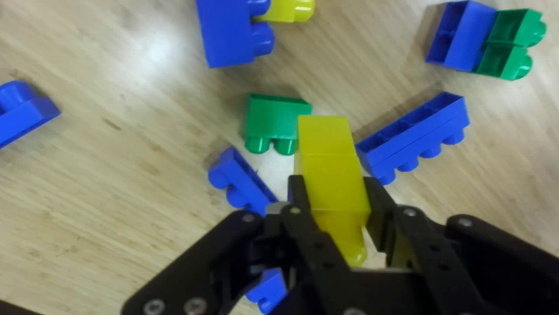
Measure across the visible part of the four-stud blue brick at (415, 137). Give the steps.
Physical size: about 5.7 cm
Opposite edges: (403, 116), (428, 158)
Apparent size = sqrt((428 - 403)^2 + (158 - 116)^2) = 49 px
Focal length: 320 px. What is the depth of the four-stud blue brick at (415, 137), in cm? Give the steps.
Depth = focal length * physical size / apparent size = 320 * 5.7 / 49 = 37.2 cm
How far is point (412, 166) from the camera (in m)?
0.374
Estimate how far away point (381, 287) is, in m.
0.089
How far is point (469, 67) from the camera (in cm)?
34.5
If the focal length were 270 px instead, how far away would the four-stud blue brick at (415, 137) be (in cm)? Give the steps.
Depth = focal length * physical size / apparent size = 270 * 5.7 / 49 = 31.4 cm
